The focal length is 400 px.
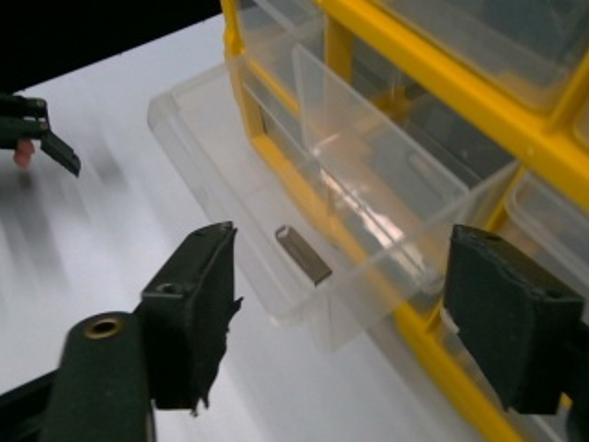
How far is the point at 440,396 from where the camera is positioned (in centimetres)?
28.0

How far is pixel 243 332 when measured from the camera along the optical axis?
1.037 feet

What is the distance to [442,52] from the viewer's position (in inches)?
5.93

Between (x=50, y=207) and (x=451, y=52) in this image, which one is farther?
(x=50, y=207)

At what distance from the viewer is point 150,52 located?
537 millimetres

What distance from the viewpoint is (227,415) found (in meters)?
0.283

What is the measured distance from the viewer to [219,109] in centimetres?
20.8

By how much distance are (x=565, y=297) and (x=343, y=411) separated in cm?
24.6

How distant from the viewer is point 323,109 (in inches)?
8.00

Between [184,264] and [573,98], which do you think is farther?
[573,98]

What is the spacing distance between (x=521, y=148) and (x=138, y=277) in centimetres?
31.3

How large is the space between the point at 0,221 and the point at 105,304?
15.8 cm

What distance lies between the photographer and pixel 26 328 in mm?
331

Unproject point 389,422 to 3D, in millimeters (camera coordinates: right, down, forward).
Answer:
(65, 139, 274)

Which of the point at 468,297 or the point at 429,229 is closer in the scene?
the point at 468,297

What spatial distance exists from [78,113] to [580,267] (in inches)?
20.31

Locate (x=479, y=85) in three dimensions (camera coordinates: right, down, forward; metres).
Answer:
(0.065, -0.048, 0.139)
